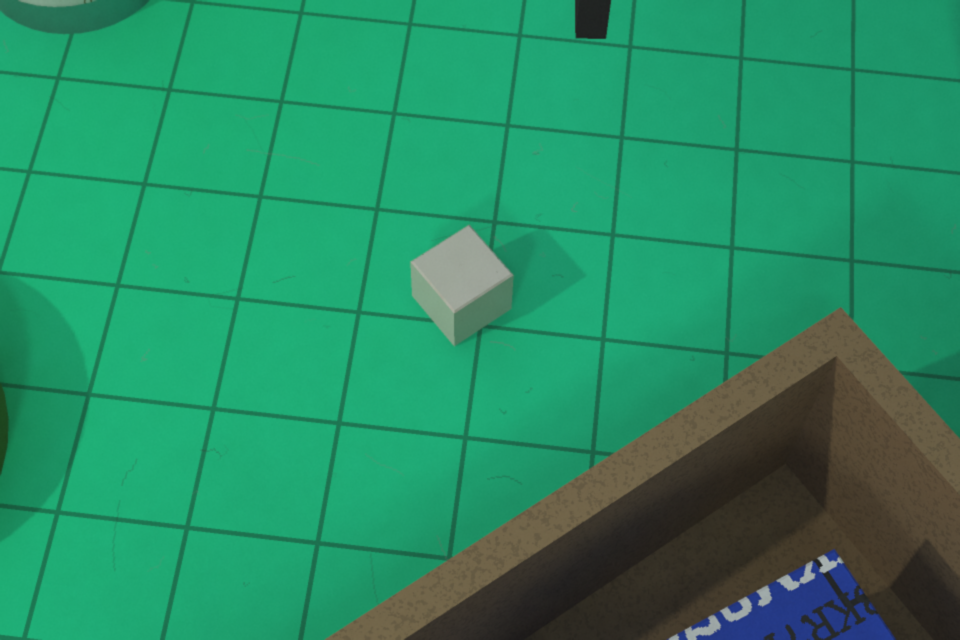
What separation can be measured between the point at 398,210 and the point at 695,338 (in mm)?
107

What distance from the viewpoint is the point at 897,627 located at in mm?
450

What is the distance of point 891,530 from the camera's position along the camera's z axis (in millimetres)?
436

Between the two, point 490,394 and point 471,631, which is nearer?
point 471,631

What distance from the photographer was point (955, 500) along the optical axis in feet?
1.30

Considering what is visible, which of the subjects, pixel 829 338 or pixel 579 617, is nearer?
pixel 829 338

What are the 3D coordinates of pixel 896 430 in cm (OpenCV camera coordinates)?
(10.8, 2.9, 40.3)

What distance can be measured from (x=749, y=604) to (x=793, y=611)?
0.036 feet

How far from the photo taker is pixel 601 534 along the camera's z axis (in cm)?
40.8

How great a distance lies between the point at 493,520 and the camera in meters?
0.47

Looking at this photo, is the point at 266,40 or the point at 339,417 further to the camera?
the point at 266,40

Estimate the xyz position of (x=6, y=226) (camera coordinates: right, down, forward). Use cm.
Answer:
(-15.6, -3.1, 51.4)

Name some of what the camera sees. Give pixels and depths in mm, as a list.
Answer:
- cube [461, 285]: 479 mm

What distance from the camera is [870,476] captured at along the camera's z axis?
16.91 inches

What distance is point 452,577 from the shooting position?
380 millimetres

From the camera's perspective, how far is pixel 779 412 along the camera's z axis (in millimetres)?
421

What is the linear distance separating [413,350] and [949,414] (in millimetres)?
169

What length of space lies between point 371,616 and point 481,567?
2.9 centimetres
